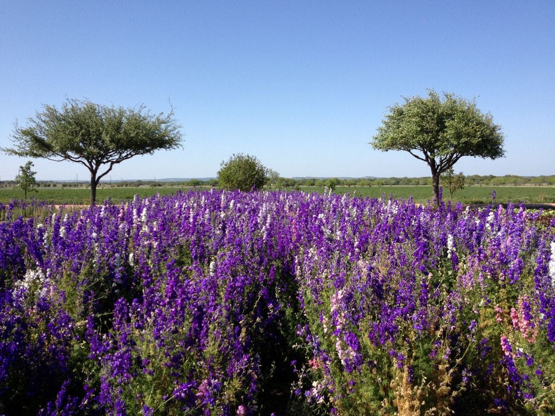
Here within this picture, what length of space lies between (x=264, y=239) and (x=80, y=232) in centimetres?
309

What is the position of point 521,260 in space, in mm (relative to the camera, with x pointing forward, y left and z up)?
(3924, -2785, -600)

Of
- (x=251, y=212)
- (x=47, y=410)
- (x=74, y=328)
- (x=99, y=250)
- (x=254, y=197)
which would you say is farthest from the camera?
(x=254, y=197)

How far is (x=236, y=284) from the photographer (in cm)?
356

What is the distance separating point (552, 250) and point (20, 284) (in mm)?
6299

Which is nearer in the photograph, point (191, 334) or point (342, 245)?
point (191, 334)

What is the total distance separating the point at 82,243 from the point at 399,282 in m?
4.43

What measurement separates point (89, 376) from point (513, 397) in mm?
3781

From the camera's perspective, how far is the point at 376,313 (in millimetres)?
3180

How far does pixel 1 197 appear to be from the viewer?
37.8 m

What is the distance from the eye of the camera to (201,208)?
8633 mm

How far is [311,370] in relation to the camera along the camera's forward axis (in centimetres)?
341

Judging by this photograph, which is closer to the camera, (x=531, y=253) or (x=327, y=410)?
(x=327, y=410)

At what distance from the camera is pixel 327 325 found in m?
3.32

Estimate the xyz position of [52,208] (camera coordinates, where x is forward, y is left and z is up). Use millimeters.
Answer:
(14500, 9491, -11)

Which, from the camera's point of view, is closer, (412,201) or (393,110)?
(412,201)

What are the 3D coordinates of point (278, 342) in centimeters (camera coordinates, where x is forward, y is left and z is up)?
(399, -1, -156)

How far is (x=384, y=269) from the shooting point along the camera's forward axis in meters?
4.37

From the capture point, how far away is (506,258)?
172 inches

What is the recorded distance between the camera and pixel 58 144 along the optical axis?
59.9 feet

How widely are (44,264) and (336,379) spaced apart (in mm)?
4271

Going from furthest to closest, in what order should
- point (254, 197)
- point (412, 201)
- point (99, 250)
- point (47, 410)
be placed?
point (254, 197), point (412, 201), point (99, 250), point (47, 410)
